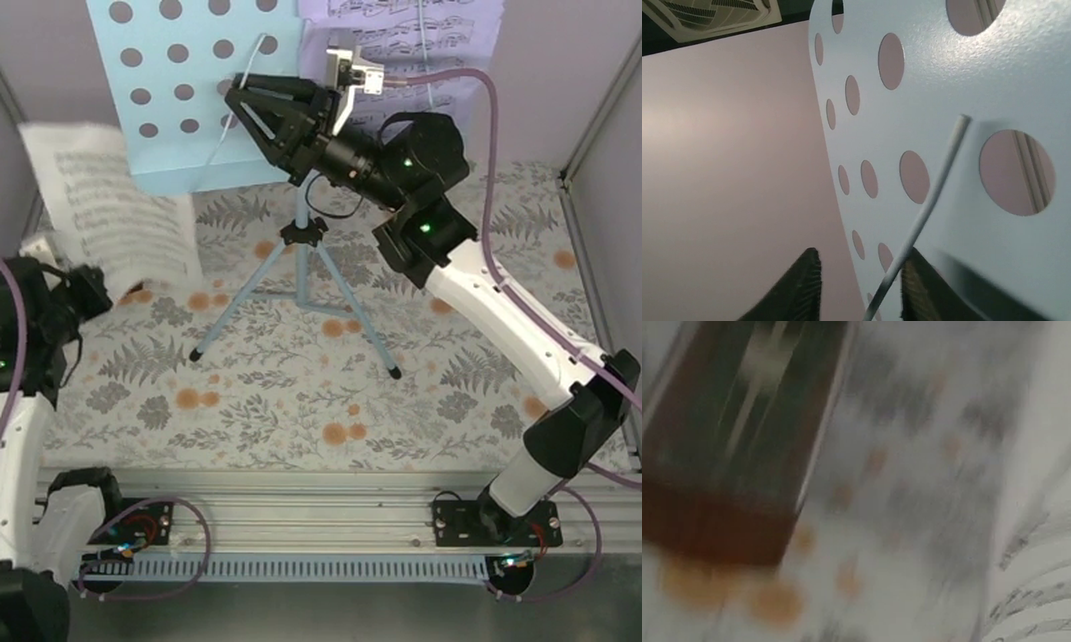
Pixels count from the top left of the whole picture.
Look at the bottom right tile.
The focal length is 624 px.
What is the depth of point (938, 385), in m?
0.465
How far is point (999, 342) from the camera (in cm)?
52.6
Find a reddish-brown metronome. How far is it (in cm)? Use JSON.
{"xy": [742, 390], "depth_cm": 24.1}
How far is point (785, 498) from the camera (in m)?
0.280
